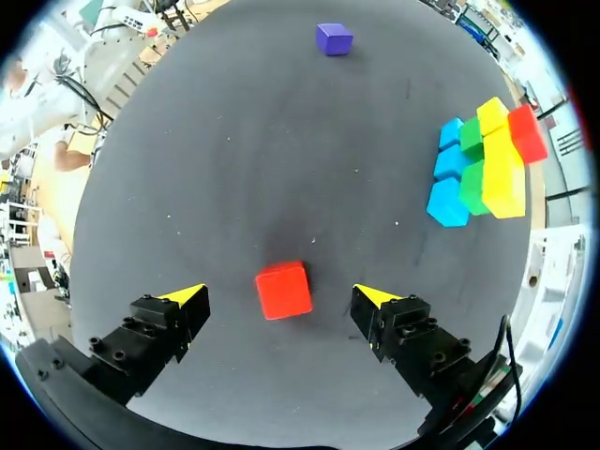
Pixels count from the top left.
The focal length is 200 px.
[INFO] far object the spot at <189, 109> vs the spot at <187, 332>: The spot at <189, 109>.
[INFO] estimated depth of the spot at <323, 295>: 5.5 inches.
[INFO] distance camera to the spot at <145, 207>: 6.0 inches.
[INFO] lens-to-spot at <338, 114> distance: 6.0 inches.
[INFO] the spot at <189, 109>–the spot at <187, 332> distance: 7.5 inches.
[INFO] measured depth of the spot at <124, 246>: 5.9 inches.
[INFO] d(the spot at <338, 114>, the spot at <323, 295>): 5.9 inches.
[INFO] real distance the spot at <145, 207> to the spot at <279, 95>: 6.4 inches.
